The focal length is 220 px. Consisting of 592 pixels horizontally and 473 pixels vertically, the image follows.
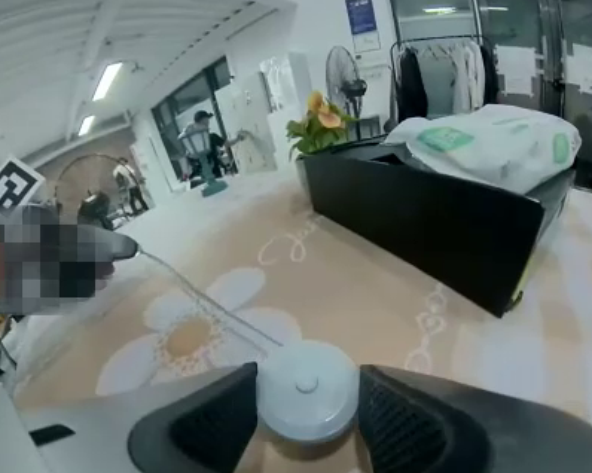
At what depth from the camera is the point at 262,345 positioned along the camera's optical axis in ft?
0.477

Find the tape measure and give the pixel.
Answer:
(307, 391)

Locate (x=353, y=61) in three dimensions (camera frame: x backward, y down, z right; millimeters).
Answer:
(-2269, -2067, 643)

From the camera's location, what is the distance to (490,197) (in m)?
0.100

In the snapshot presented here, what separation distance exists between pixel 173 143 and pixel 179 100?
116.6 cm

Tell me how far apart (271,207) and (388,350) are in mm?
302

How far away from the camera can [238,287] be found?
21.0 cm

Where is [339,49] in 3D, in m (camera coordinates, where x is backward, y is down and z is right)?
(-2.251, -2.219, 0.488)

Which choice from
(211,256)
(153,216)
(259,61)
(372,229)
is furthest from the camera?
(259,61)

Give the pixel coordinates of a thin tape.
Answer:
(204, 301)

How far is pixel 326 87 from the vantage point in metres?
2.641

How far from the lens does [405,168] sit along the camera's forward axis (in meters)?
0.149

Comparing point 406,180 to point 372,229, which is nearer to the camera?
point 406,180

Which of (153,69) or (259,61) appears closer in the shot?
(259,61)

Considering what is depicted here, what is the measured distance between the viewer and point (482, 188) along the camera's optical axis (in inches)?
4.05

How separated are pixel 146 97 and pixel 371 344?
22.352ft

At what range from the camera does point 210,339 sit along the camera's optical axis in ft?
0.522

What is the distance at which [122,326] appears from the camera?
0.644 feet

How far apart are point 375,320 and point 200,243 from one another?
0.275m
